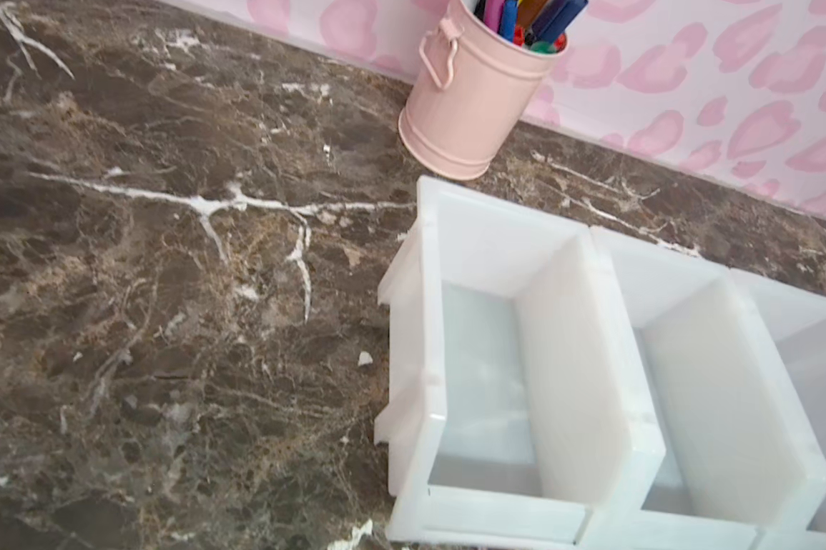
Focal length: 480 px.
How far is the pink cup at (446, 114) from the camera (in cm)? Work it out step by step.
Actual size ~ 10.9 cm
Edges: (417, 158), (500, 37)
Apparent size = sqrt((500 - 417)**2 + (158 - 37)**2) = 147 px
Distance from the camera = focal length * actual size / apparent size = 480 * 10.9 / 147 = 35.6 cm
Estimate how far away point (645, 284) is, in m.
0.35
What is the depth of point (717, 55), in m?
0.50
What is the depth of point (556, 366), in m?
0.31
